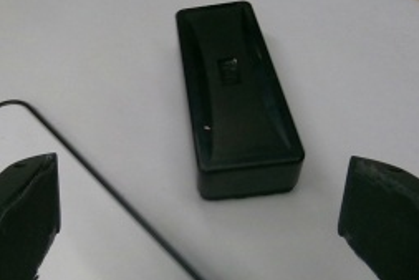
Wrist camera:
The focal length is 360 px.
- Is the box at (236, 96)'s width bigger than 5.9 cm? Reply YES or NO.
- NO
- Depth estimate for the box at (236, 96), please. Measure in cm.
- About 18.2 cm.
